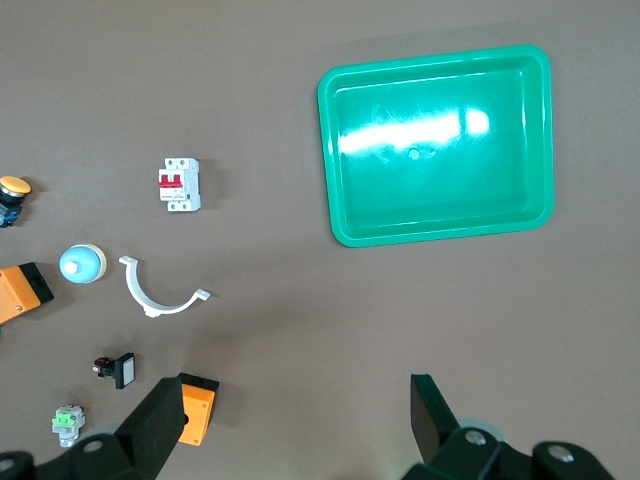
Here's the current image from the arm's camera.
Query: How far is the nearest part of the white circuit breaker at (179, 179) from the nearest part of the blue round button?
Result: 15 centimeters
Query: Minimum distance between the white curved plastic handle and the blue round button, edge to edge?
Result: 3 centimeters
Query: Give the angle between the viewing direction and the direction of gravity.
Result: 9 degrees
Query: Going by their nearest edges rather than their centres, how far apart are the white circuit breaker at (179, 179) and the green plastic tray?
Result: 19 centimeters
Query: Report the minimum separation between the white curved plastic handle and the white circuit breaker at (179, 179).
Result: 11 centimeters
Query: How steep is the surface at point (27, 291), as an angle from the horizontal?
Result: 85 degrees
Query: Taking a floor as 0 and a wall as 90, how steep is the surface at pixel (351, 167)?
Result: 0 degrees
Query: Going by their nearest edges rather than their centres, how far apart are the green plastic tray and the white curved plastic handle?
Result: 23 centimeters
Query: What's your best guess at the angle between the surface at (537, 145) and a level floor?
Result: 52 degrees
